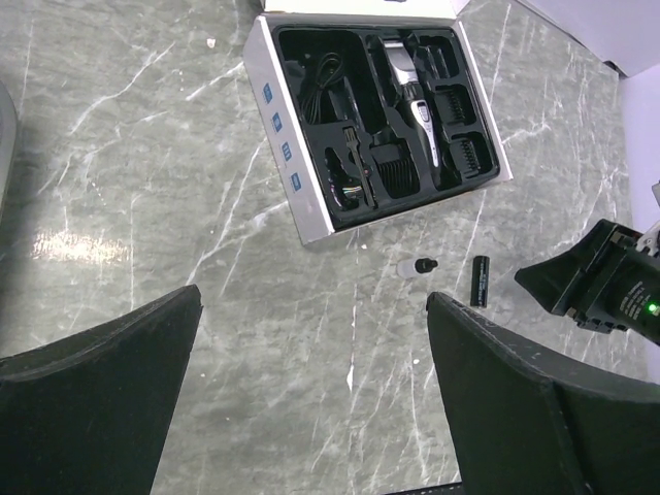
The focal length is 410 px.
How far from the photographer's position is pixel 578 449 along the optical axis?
6.0 centimetres

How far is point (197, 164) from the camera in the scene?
370mm

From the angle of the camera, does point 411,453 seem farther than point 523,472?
Yes

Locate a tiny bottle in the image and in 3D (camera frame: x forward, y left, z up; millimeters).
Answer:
[418, 267], at (432, -96, -19)

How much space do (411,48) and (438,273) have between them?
26.7 centimetres

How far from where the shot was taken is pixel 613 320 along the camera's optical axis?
381 millimetres

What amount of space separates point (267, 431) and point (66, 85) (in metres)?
0.342

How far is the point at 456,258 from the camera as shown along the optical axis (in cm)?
50.8

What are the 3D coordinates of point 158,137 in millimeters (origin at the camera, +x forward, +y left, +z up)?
(357, 151, 100)

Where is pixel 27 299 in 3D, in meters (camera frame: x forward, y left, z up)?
(0.295, 0.223, -0.037)

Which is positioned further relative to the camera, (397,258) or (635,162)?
(635,162)

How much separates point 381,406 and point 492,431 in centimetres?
35.9

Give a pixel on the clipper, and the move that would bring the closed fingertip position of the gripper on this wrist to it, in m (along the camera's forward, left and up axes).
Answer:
(413, 92), offset (0.297, -0.100, 0.193)

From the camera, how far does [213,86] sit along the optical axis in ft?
1.276

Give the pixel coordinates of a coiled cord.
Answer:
(325, 74)

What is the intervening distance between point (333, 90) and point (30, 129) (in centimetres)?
27.7

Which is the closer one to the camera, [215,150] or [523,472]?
[523,472]

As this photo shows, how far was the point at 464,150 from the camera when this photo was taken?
18.71 inches

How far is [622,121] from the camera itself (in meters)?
0.779

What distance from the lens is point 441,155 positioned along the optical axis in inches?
18.41
